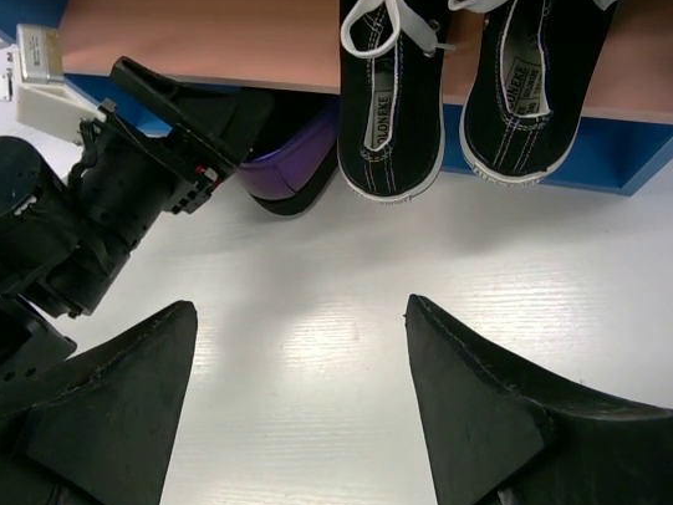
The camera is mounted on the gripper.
Find the distance between pixel column 184, row 143 and pixel column 319, row 350. Measure in inches. No need to be exact. -> 9 inches
For this image, determine the depth of pixel column 219, row 51. Measure in inches. No need to be exact. -> 15 inches
At what distance from the camera does pixel column 628, row 376 appear in inches? No need to be exact. -> 15 inches
Please compute the straight-line distance between pixel column 370, row 307 and pixel column 219, row 51. Measure in inches. No need to be exact. -> 10 inches
how far away is pixel column 319, row 350 from the camera in this shot
Measure in inches. No need to be exact. -> 18 inches
